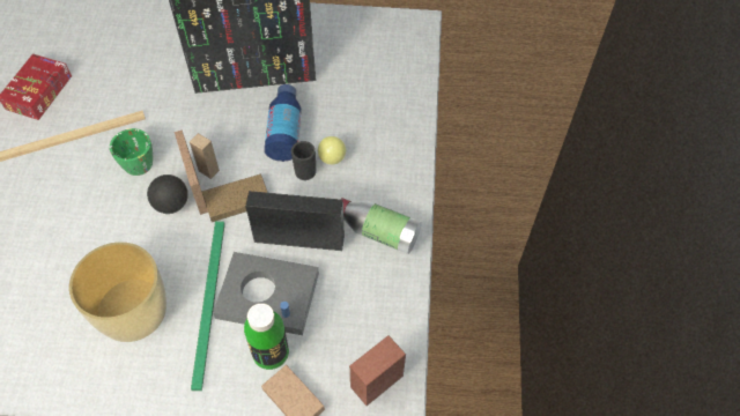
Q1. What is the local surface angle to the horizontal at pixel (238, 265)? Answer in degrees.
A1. 0 deg.

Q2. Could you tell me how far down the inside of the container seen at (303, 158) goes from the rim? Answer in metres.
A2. 0.050 m.

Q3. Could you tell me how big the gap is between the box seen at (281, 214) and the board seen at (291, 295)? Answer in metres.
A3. 0.029 m.

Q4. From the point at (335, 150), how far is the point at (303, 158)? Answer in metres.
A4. 0.055 m.

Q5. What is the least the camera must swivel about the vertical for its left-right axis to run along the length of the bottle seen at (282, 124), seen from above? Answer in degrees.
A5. 89 deg.

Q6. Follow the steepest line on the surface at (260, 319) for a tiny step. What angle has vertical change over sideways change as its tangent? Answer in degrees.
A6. 1 deg.

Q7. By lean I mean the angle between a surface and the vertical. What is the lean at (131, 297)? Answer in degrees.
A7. 90 deg.

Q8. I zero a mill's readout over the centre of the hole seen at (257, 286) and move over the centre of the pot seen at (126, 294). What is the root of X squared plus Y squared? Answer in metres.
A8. 0.171 m.

